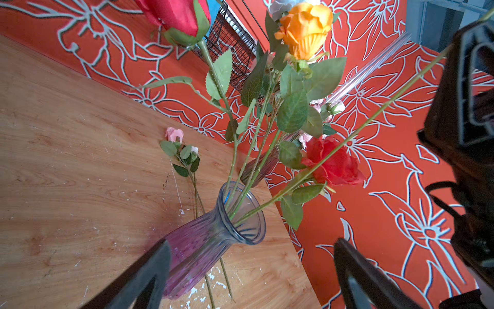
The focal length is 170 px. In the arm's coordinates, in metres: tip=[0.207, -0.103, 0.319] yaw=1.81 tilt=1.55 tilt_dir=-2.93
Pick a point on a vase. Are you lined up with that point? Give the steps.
Vase: at (199, 241)
Spot straight below the gripper: below the picture
Offset right in the picture ≈ 0.061 m
Offset up in the picture ≈ 0.121 m
Picture right, in the arm's axes = (cos(yaw), sin(yaw)) = (cos(1.81), sin(1.81)) = (-0.237, 0.972)
Picture up, in the arm's axes = (-sin(yaw), cos(yaw)) = (-0.972, -0.237)
Move = offset right * picture right + offset up * picture up = 0.061 * (-0.237, 0.972) + 0.121 * (-0.972, -0.237) = (-0.132, 0.031) m
Goal = tip + move = (0.207, -0.103) + (-0.132, 0.031) = (0.075, -0.072) m
Length of the move = sqrt((-0.132)^2 + 0.031^2) = 0.136 m
Lined up (within 0.02 m)? 0.136 >= 0.02, so no
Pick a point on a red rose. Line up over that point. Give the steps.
Red rose: at (338, 171)
Spot straight below the gripper: below the picture
Offset right in the picture ≈ 0.097 m
Offset up in the picture ≈ 0.109 m
Picture right, in the arm's axes = (cos(yaw), sin(yaw)) = (cos(1.81), sin(1.81)) = (-0.237, 0.972)
Picture up, in the arm's axes = (-sin(yaw), cos(yaw)) = (-0.972, -0.237)
Move = offset right * picture right + offset up * picture up = 0.097 * (-0.237, 0.972) + 0.109 * (-0.972, -0.237) = (-0.129, 0.068) m
Goal = tip + move = (0.207, -0.103) + (-0.129, 0.068) = (0.078, -0.035) m
Length of the move = sqrt((-0.129)^2 + 0.068^2) = 0.146 m
Lined up already (within 0.02 m)? 0.146 >= 0.02, so no
